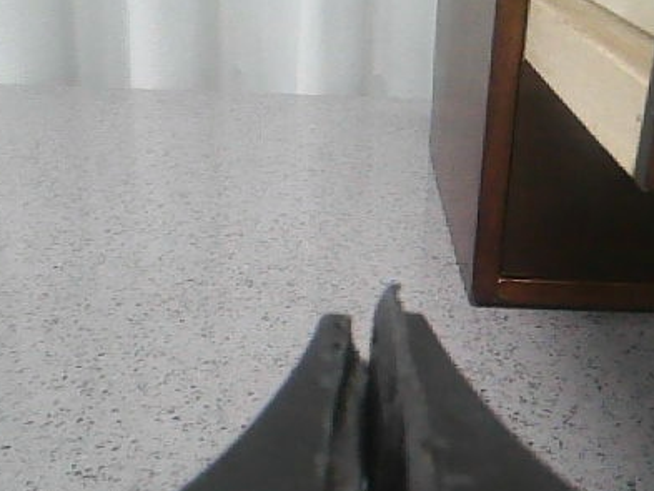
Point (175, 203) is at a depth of 0.494 m.
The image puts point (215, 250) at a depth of 0.429 m.
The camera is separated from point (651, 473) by 0.265 m.
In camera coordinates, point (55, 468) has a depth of 0.269 m.
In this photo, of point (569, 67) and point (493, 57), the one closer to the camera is point (569, 67).
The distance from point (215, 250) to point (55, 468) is 0.175 m.
